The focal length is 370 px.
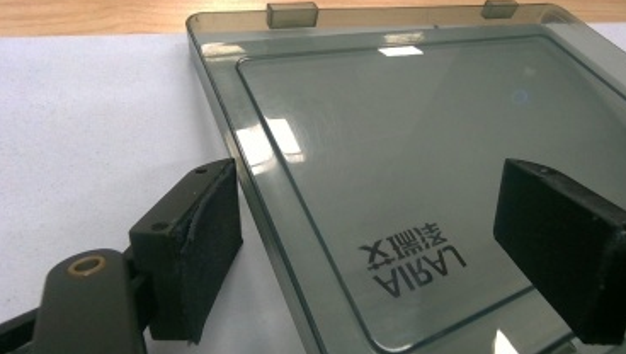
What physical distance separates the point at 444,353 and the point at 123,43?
5.13 inches

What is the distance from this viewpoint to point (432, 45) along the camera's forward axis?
175 millimetres

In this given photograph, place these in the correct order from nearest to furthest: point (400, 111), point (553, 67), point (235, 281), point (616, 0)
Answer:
point (235, 281)
point (400, 111)
point (553, 67)
point (616, 0)

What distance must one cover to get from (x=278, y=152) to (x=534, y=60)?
0.158m

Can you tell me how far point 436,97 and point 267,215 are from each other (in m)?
0.094

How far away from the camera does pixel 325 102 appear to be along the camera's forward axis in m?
0.132

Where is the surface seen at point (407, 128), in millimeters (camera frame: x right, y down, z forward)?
(35, -18, 135)

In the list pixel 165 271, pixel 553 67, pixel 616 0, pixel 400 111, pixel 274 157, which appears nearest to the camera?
pixel 165 271

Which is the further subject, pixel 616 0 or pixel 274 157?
pixel 616 0

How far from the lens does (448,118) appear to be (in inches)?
5.71

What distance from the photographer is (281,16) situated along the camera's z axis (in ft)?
0.514

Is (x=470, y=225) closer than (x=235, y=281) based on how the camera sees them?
No

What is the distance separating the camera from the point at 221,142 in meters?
0.107

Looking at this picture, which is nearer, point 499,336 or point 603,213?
point 603,213

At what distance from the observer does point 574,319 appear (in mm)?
65

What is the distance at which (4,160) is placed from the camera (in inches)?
3.87

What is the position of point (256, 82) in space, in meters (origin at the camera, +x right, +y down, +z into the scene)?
(-0.020, -0.033, 0.131)

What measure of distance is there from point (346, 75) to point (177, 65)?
6.2 centimetres

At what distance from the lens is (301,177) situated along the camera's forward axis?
0.108 m

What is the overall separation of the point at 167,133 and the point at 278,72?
0.167 feet

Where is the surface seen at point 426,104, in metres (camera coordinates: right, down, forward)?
(0.046, -0.029, 0.147)

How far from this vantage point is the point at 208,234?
0.231 feet

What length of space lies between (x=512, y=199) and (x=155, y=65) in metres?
0.108
